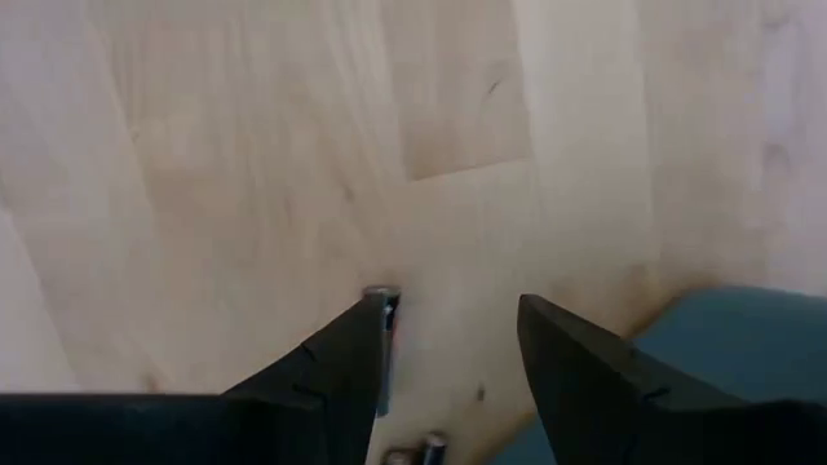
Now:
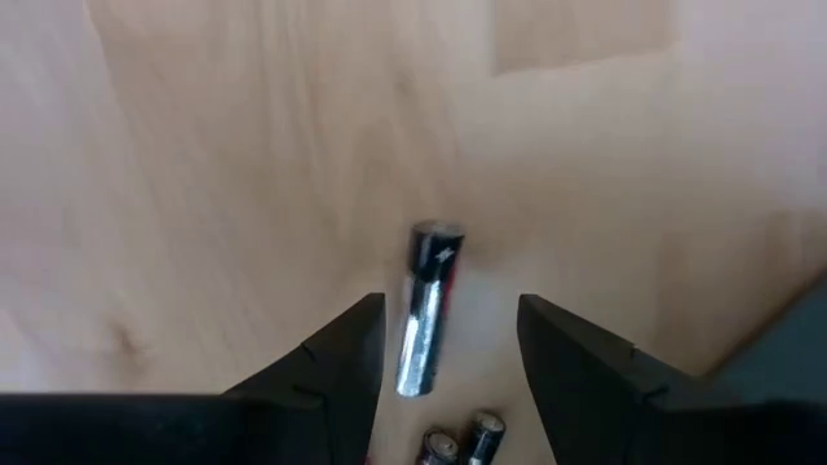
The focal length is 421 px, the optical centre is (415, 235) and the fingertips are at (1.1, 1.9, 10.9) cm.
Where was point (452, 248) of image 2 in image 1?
[392, 305]
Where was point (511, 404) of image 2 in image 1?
[451, 426]
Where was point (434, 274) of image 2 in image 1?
[382, 324]
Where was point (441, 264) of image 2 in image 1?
[386, 316]
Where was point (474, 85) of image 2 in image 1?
[398, 189]
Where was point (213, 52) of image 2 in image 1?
[218, 178]
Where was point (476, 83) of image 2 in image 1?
[399, 187]
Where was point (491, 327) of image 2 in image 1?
[429, 361]
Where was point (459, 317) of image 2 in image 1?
[403, 355]
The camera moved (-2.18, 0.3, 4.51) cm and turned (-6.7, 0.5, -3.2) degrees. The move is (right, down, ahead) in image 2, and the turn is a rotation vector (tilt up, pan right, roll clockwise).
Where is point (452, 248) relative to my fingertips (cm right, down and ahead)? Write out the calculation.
Match in image 1: (392, 305)
Lens distortion: small
With the camera's turn undone = (392, 305) rotated by (6.7, -0.5, 3.2) degrees = (386, 254)
Parallax in x = 386 - 452 = -66 px
Pixels from centre = 386 - 415 = -29 px
Depth = (focal length · move right - pixels from centre · move ahead) / parallax = (421 · (-2.18) - (-29) · 4.51) / (-66) = (-917.78 - (-130.79)) / (-66) = -786.99 / (-66) = 11.9 cm
Right of the camera = (x - centre x) · depth / focal length = (452 - 415) · 11.9 / 421 = 1.0 cm
Down from the camera = (y - centre y) · depth / focal length = (248 - 235) · 11.9 / 421 = 0.4 cm
From the fingertips = (right, down, depth) - fingertips = (1.0, 0.4, 11.9) - (1.1, 1.9, 10.9) = (-0.1, -1.5, 1.0) cm
Would the fingertips close on that exact spot? maybe
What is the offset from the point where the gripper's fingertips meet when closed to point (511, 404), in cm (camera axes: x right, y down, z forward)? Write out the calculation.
Match in image 1: (451, 426)
Lens distortion: small
With the camera's turn undone = (451, 426) rotated by (6.7, -0.5, 3.2) degrees = (437, 371)
Parallax in x = 437 - 511 = -74 px
Pixels from centre = 437 - 415 = 22 px
Depth = (focal length · move right - pixels from centre · move ahead) / parallax = (421 · (-2.18) - 22 · 4.51) / (-74) = (-917.78 - 99.22) / (-74) = -1017 / (-74) = 13.7 cm
Right of the camera = (x - centre x) · depth / focal length = (511 - 415) · 13.7 / 421 = 3.1 cm
Down from the camera = (y - centre y) · depth / focal length = (404 - 235) · 13.7 / 421 = 5.5 cm
From the fingertips = (right, down, depth) - fingertips = (3.1, 5.5, 13.7) - (1.1, 1.9, 10.9) = (2.0, 3.6, 2.8) cm
Would the fingertips close on that exact spot? no
